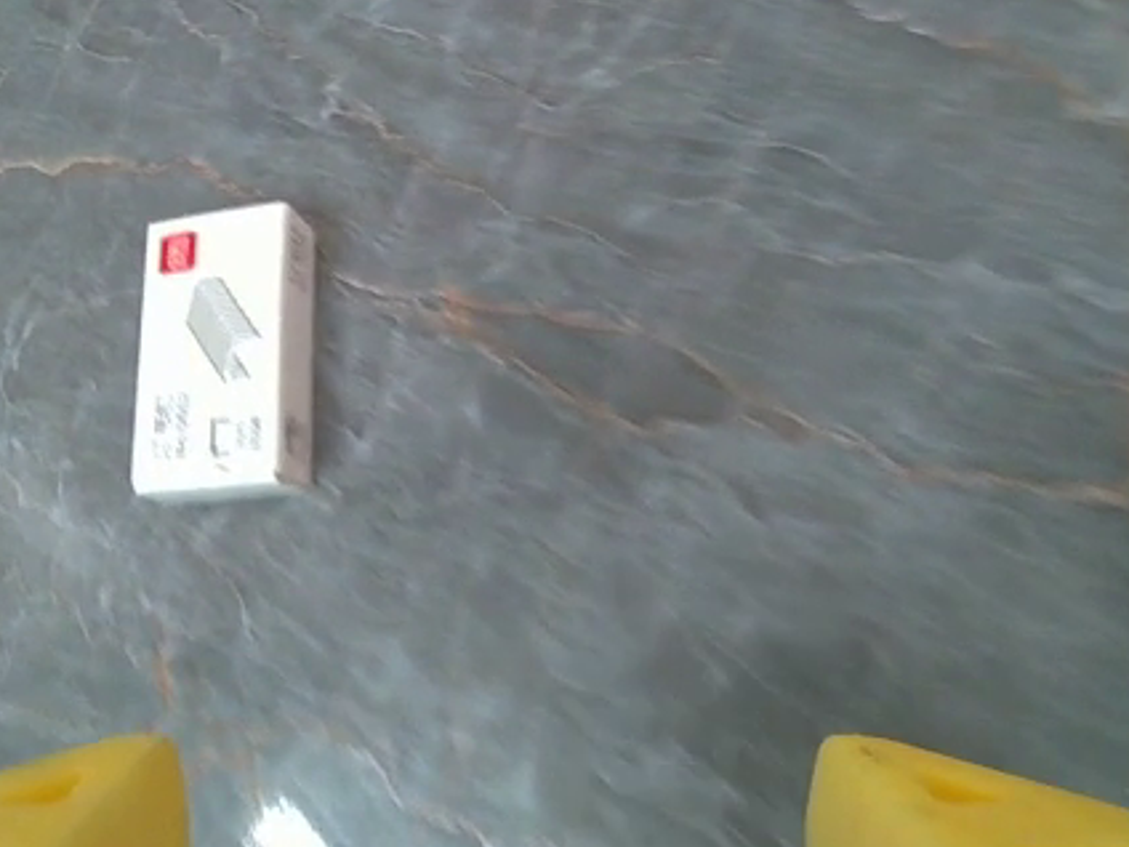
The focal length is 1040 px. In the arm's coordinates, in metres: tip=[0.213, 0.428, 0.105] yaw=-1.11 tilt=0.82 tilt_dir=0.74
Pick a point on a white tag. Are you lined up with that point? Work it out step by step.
White tag: at (225, 350)
Spot straight below the gripper: (641, 766)
Gap right in the image ≈ -0.074 m
Gap up in the image ≈ 0.075 m
Image right, in the arm's axes = (cos(yaw), sin(yaw)) = (cos(-1.11), sin(-1.11)) = (0.445, -0.896)
Image up, in the arm's axes = (-sin(yaw), cos(yaw)) = (0.896, 0.445)
Move = gap right × image right + gap up × image up = -0.074 × (0.445, -0.896) + 0.075 × (0.896, 0.445) = (0.034, 0.100) m
Goal = tip + move = (0.213, 0.428) + (0.034, 0.100) = (0.247, 0.528) m
Length of the move = √(0.034² + 0.100²) = 0.106 m
Lined up (within 0.02 m)? 0.106 ≥ 0.02, so no
